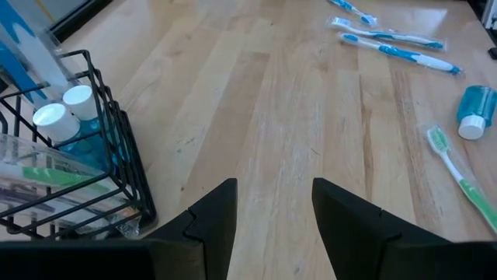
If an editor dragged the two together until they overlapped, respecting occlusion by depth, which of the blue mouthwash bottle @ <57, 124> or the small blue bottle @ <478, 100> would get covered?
the small blue bottle
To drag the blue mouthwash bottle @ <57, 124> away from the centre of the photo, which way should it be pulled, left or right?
left
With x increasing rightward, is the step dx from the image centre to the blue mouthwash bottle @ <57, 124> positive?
no
